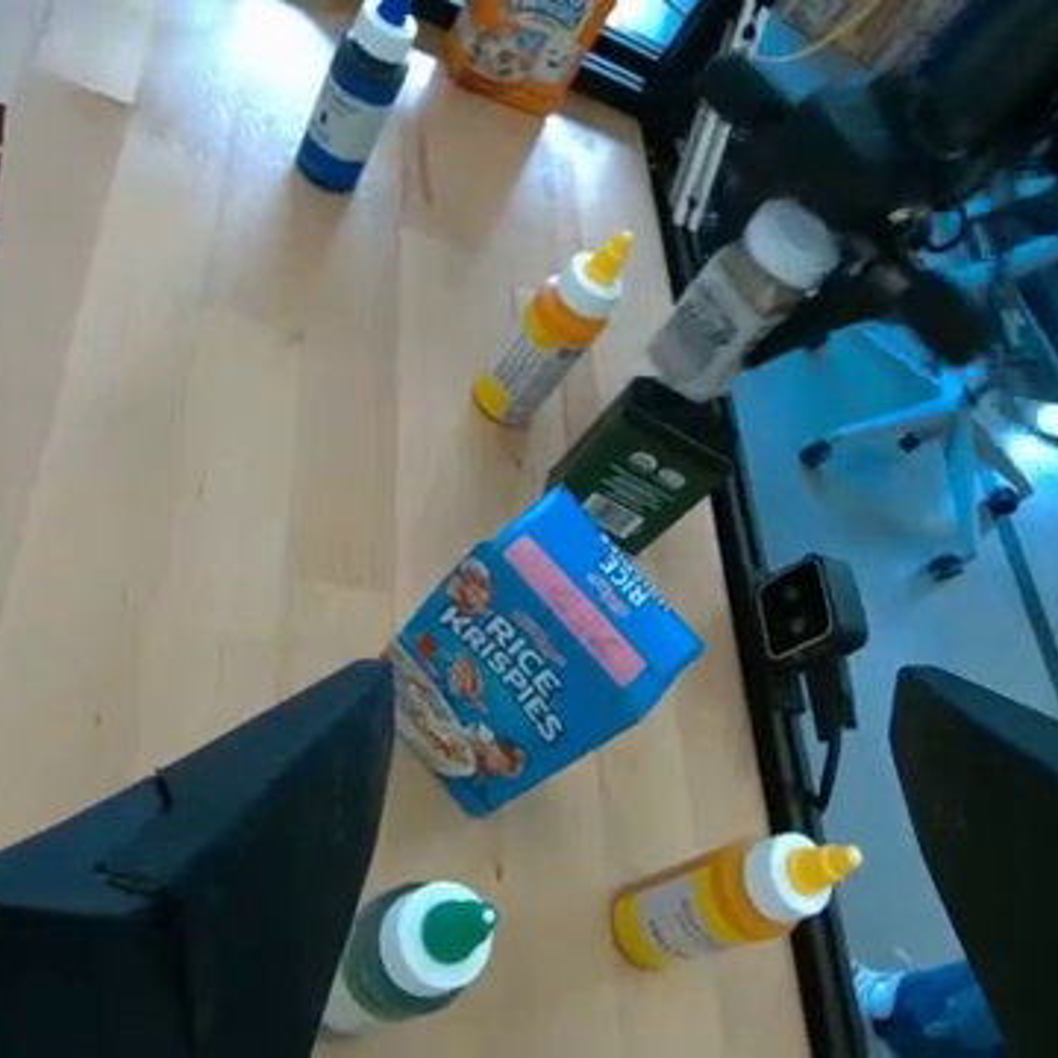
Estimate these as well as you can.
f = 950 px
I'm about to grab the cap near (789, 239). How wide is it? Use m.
About 0.030 m.

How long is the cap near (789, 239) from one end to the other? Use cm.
I'd say 4.3 cm.

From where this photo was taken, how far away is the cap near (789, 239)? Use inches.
Maybe 16.8 in.

